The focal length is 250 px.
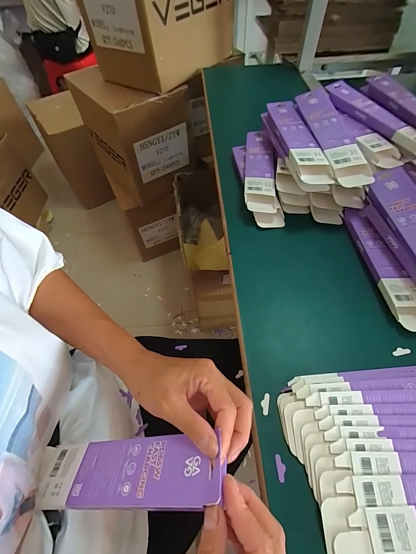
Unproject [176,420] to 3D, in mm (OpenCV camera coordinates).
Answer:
(-27, 124, 221)

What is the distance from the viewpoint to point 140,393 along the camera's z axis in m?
0.238

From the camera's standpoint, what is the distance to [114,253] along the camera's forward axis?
1.377m

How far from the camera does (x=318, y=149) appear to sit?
392mm

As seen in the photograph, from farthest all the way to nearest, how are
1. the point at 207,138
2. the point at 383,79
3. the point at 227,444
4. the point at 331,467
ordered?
the point at 207,138, the point at 383,79, the point at 331,467, the point at 227,444

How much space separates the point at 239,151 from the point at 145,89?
1.617 ft

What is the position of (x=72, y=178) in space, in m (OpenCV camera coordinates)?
(-0.759, -0.555, 1.427)

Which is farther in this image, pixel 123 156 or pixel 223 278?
pixel 123 156

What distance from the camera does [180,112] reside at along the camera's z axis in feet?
2.874

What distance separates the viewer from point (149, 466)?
0.225 metres

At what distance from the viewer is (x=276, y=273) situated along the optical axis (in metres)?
0.450

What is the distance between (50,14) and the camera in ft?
5.037

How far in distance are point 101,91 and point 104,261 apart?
77.9 centimetres

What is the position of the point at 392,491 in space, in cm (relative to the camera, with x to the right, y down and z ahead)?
(16.3, 19.0, 22.6)

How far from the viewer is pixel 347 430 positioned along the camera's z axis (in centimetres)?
25.0

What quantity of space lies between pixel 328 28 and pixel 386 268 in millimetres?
846

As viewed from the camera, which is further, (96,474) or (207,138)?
(207,138)

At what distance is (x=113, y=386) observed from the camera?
0.403 metres

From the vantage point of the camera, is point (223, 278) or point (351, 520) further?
point (223, 278)

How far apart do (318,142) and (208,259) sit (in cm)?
58.7

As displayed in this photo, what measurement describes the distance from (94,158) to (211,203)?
695 millimetres

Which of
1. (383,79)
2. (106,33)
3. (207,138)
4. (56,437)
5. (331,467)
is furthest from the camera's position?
(207,138)

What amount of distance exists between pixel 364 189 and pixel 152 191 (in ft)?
2.618
